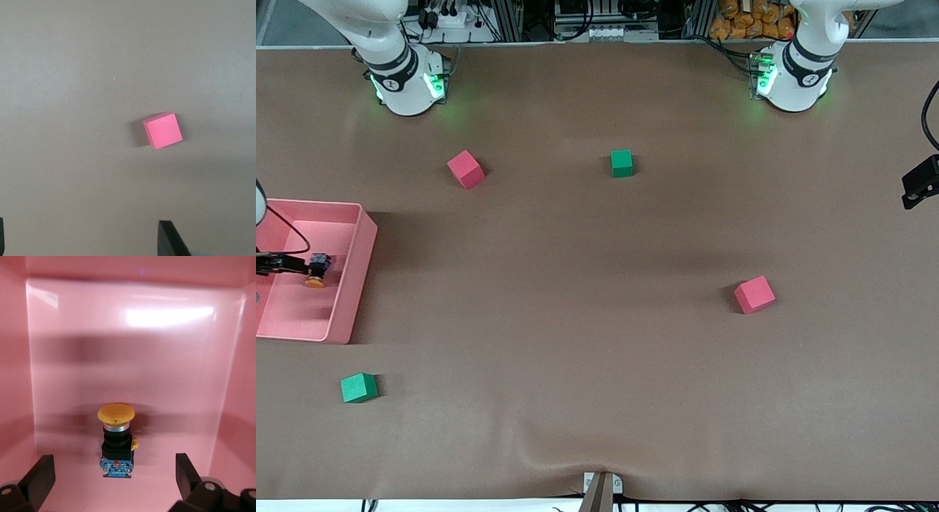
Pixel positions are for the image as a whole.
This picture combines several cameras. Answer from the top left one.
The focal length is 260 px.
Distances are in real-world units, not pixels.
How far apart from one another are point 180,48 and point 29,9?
1.118ft

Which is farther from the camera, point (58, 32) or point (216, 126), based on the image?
point (216, 126)

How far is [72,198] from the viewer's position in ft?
2.001

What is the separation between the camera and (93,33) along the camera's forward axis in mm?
574

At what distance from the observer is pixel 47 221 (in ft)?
2.004

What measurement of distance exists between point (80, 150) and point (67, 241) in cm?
22.9

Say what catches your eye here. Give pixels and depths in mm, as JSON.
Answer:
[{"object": "red cube", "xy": [162, 131], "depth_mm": 550}]

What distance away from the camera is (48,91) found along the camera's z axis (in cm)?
57.9

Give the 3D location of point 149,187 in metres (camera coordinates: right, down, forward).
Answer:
(0.049, 0.139, 0.622)

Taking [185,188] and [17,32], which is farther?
[185,188]

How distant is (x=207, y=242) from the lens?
0.649m

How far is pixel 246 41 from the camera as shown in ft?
1.983

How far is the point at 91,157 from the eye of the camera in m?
0.603

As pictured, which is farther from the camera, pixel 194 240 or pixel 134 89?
pixel 194 240

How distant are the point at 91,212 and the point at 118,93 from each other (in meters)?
0.289

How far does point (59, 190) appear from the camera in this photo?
60.5 cm

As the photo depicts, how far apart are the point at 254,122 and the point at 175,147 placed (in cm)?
18.4

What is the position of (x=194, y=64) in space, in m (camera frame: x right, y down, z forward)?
(0.145, -0.140, 0.600)
